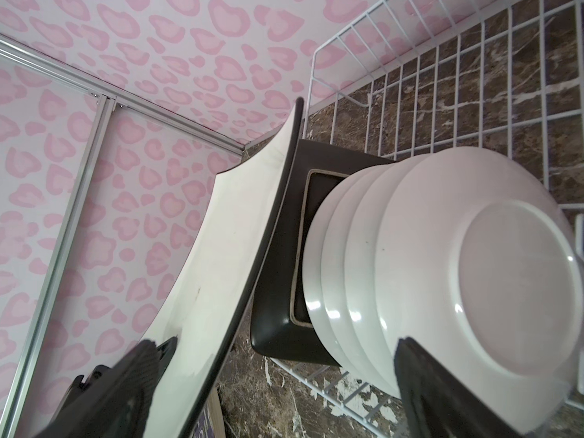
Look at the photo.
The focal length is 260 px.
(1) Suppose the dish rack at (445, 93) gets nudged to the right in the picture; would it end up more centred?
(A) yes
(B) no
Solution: (B)
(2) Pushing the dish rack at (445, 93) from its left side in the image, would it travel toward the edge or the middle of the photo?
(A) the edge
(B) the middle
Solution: (A)
